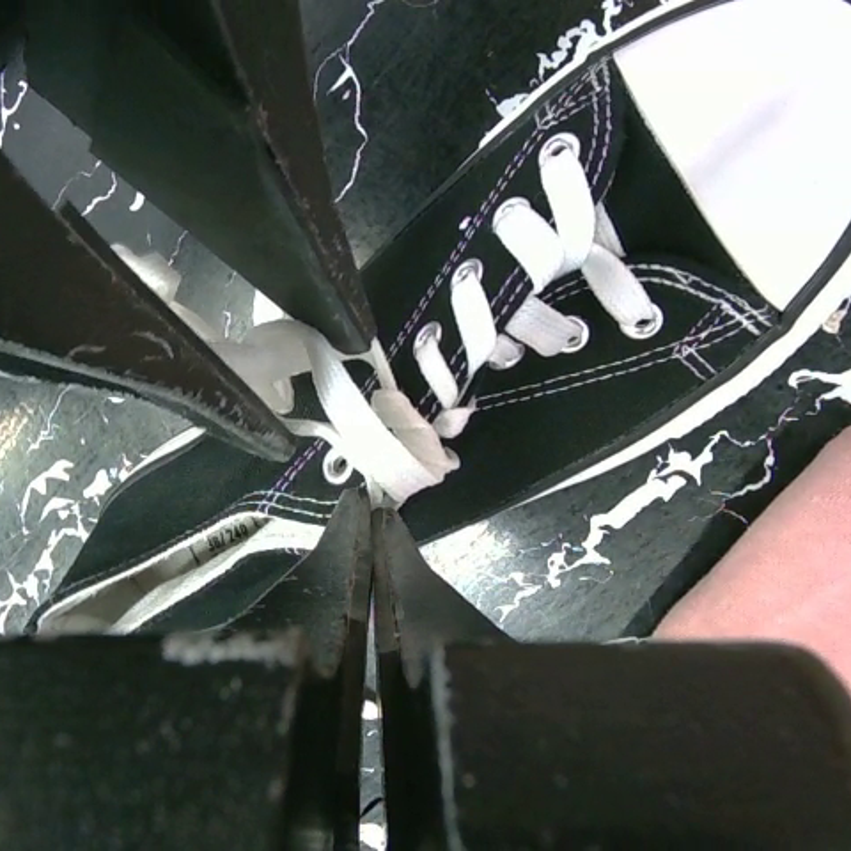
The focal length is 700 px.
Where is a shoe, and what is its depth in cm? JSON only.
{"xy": [671, 213], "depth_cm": 15.0}
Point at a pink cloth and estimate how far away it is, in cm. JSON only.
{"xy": [832, 575], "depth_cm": 16.6}
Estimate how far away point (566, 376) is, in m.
0.17
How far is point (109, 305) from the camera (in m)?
0.08
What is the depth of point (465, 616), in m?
0.09
